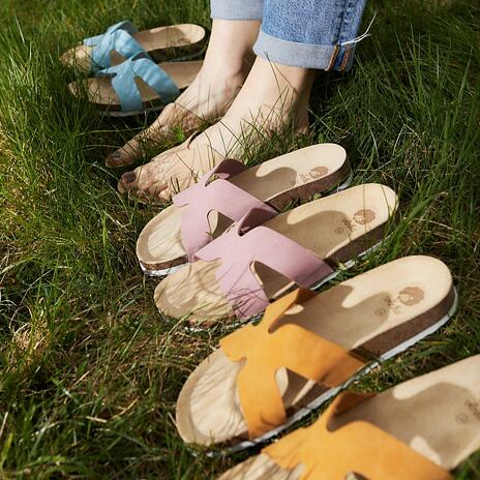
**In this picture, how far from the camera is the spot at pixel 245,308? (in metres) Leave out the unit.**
1.060

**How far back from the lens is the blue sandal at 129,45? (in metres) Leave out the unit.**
1.465

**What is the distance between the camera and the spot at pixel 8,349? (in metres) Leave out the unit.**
1.056

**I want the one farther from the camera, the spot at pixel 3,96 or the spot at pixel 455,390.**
spot at pixel 3,96

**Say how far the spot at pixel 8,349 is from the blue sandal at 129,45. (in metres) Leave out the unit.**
0.547

